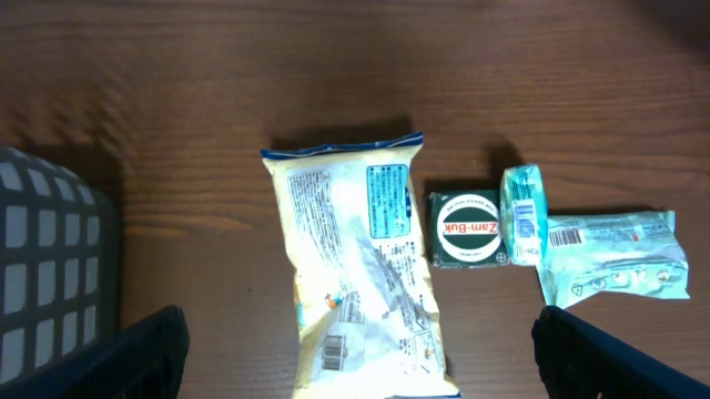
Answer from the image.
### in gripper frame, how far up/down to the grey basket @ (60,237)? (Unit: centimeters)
Down 5.3 centimeters

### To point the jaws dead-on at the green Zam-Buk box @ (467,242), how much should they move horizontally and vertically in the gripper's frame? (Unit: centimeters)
Right 9.1 centimeters / down 8.9 centimeters

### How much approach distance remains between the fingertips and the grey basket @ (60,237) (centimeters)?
12.8 centimeters

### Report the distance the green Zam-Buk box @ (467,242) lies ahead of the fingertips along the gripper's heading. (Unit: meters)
0.180 meters

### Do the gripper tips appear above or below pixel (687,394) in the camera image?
Above

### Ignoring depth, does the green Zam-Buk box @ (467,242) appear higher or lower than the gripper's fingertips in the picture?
Higher

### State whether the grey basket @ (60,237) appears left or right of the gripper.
Left

